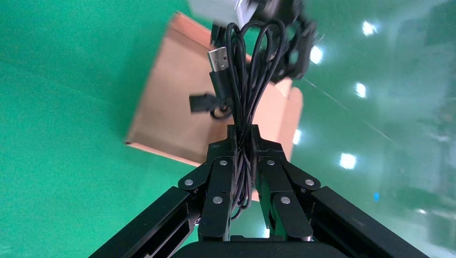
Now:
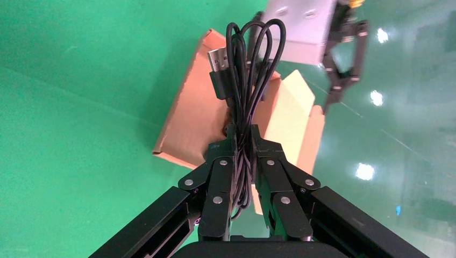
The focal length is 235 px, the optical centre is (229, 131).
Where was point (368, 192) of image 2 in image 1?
[347, 181]
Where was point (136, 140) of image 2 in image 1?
[109, 126]
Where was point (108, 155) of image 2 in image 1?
[79, 140]
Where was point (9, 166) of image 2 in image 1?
out of view
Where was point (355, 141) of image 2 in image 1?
[335, 131]
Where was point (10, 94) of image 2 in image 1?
out of view
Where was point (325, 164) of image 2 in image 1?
[305, 152]
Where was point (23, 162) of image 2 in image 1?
out of view
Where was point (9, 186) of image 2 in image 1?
out of view
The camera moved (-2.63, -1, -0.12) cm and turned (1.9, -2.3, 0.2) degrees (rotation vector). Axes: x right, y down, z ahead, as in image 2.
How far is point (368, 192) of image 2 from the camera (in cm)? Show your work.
In image 1: (347, 181)
Lens distortion: small
Without the rotation = (347, 181) rotated by (-1.9, 2.3, -0.2) degrees = (360, 190)
Parallax in x = 360 − 368 = -8 px, too small to triangulate
Depth ≈ 71.6 cm
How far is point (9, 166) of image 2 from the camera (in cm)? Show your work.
In image 1: out of view, so can't triangulate
Depth ≈ 31.1 cm
